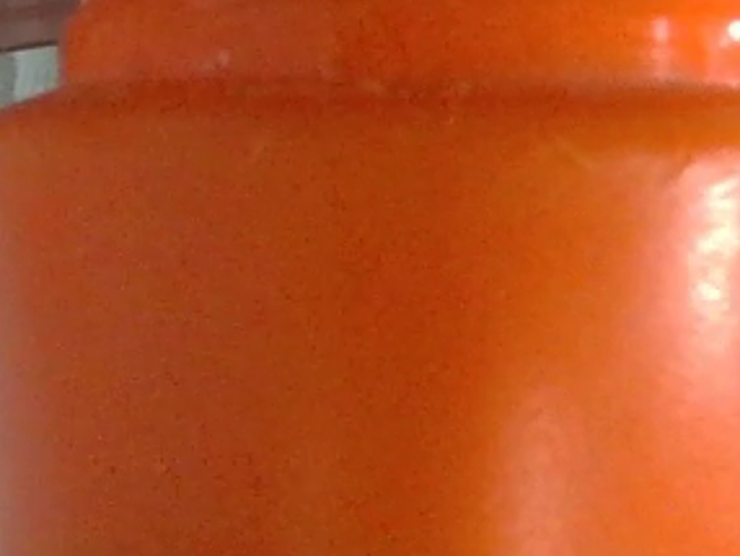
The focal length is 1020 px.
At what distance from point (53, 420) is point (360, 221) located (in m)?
0.022

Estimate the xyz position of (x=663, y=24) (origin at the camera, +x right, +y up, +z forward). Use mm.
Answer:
(16, 14, 54)

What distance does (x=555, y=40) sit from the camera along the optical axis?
0.172 feet

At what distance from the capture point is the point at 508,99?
0.164 feet

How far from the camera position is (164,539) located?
5.4 centimetres

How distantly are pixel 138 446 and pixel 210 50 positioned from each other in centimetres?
2.1

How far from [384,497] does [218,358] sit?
0.42 inches

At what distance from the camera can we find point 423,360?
0.049m

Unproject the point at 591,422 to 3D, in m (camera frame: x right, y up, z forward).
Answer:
(0.011, -0.007, 0.050)

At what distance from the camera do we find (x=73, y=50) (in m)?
0.061

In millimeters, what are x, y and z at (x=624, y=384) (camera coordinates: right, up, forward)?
(13, -5, 50)

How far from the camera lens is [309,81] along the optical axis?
53 millimetres

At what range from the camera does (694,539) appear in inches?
2.04

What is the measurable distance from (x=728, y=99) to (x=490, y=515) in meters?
0.025

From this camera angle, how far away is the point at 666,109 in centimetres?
5.1

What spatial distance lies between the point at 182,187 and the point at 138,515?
1.8cm

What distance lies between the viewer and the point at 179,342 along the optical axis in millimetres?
52
